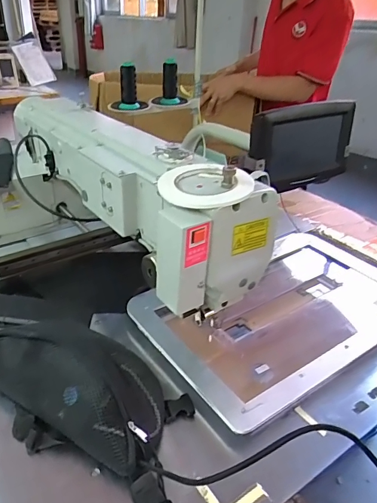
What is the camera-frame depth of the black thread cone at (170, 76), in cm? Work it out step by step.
Opposite edges: (170, 58), (170, 99)
Physical size across the view ≈ 12.2 cm
Apparent size = 99 - 58 = 41 px
Focal length ≈ 410 px
Distance from the camera = focal length · physical size / apparent size = 410 · 12.2 / 41 = 122.0 cm
